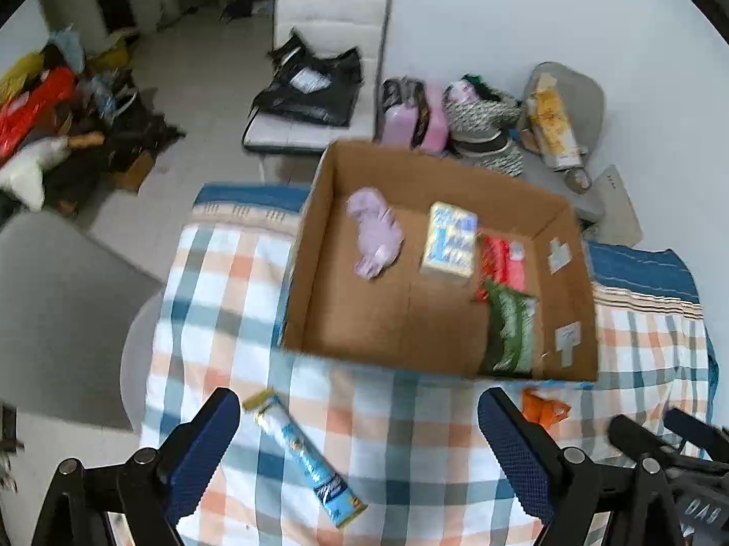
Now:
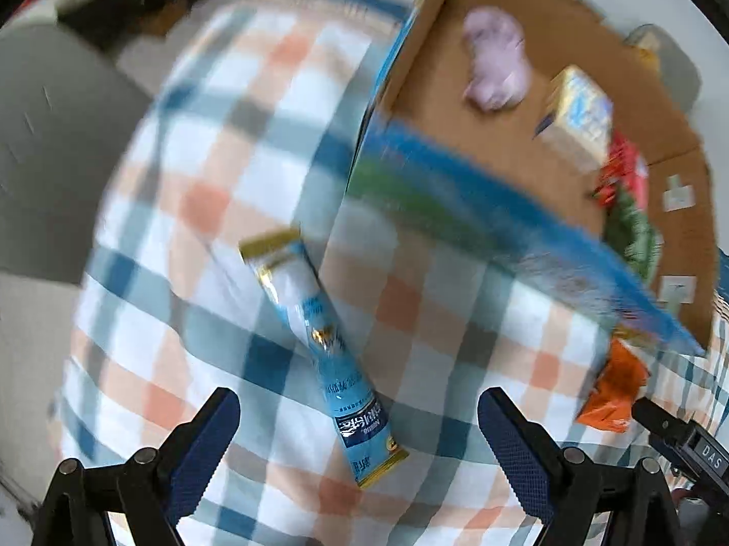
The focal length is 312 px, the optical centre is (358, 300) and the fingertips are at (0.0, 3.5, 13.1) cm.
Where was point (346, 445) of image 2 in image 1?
[323, 504]
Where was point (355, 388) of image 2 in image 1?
[320, 469]
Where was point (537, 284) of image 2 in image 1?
[435, 383]
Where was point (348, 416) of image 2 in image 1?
[320, 486]
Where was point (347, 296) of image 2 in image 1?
[306, 421]
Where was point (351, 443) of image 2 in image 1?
[325, 501]
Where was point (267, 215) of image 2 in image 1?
[253, 382]
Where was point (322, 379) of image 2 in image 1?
[301, 468]
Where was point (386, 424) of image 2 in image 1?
[346, 489]
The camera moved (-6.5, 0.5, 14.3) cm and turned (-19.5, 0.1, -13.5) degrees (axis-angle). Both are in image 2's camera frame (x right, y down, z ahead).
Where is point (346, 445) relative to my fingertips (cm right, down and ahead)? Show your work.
In image 1: (323, 504)
Lens distortion: too large to triangulate
Depth by eye ≈ 18.2 cm
Right of the camera ≈ -0.8 cm
Down from the camera ≈ 9.2 cm
From the fingertips = (right, down, depth) - fingertips = (-0.8, 9.2, 18.2) - (0.0, 3.5, 13.1) = (-0.8, 5.7, 5.1) cm
Between the fingers? no
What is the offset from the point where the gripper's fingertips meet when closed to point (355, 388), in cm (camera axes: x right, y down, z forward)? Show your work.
In image 1: (320, 469)
Lens distortion: too large to triangulate
Depth by eye ≈ 17.9 cm
Right of the camera ≈ -0.2 cm
Down from the camera ≈ 5.2 cm
From the fingertips = (right, down, depth) - fingertips = (-0.2, 5.2, 17.9) - (0.0, 3.5, 13.1) = (-0.2, 1.7, 4.8) cm
Between the fingers? no
